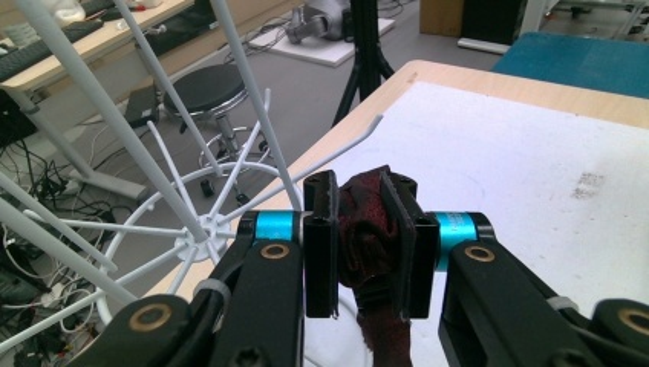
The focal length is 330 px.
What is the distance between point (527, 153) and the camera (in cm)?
44.2

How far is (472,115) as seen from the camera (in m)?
0.518

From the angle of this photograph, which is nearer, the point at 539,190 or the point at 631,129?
the point at 539,190

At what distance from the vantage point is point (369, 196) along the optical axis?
0.105 m

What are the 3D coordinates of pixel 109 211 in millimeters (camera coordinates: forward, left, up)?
(1471, 960, -126)

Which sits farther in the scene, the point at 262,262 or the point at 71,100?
the point at 71,100

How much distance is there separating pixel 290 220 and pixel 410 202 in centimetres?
3.3

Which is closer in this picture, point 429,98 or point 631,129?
point 631,129

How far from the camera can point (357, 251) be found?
0.092m

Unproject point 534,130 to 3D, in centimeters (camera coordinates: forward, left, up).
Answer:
(47.2, -30.0, 7.6)

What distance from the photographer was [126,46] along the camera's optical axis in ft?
5.244

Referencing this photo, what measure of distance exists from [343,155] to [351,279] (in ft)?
1.346

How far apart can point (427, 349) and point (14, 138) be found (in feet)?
8.760

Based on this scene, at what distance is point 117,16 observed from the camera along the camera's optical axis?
1.300 metres

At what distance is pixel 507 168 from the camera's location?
0.429m

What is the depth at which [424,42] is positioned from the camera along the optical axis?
2205 millimetres

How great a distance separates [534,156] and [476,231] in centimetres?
43.3

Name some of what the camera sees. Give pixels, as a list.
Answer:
- band (368,230)
